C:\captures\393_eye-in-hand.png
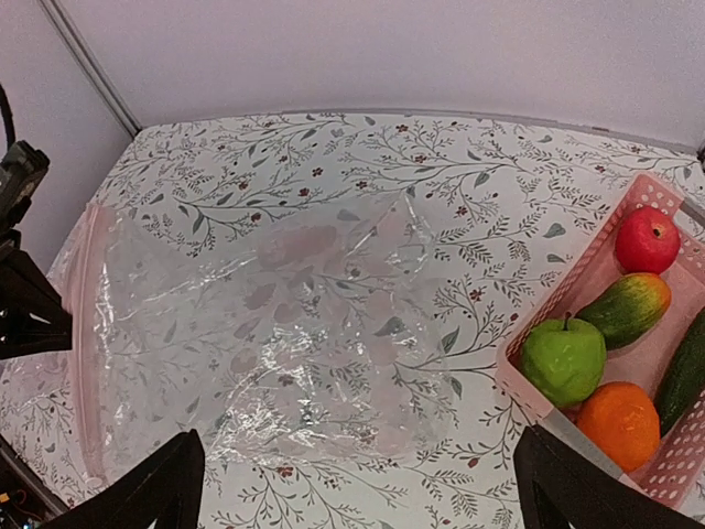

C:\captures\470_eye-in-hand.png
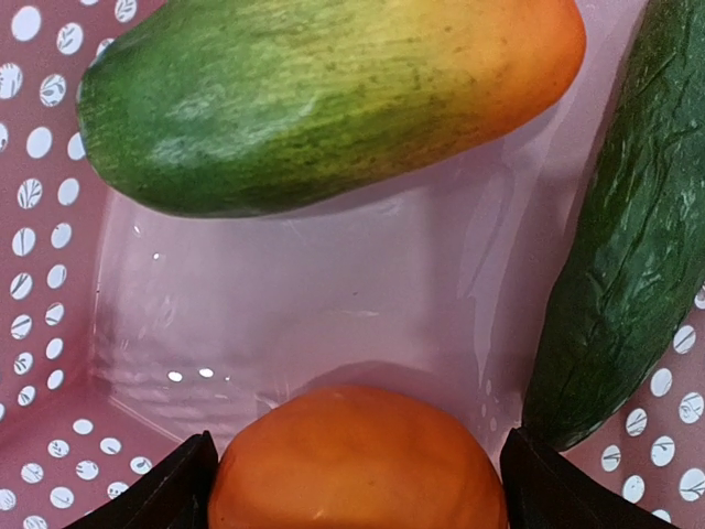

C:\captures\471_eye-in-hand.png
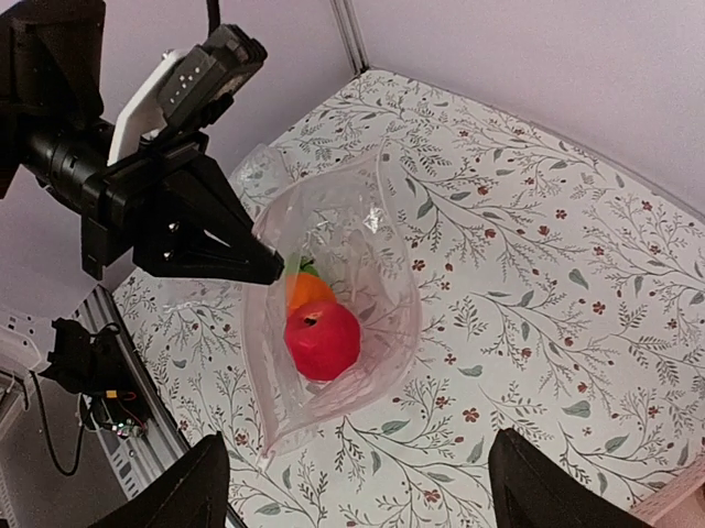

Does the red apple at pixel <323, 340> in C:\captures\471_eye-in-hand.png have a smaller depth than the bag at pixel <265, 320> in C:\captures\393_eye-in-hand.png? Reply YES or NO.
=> YES
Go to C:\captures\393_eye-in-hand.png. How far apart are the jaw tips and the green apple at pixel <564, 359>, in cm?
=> 23.3
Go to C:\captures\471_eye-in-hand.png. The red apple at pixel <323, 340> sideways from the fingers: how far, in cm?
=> 2.8 to the left
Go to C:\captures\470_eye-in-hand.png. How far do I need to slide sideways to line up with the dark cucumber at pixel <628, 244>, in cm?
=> 6.1 to the right
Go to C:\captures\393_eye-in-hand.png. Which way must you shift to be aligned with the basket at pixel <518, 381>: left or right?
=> right
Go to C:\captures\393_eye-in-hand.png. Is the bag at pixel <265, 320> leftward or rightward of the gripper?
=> left
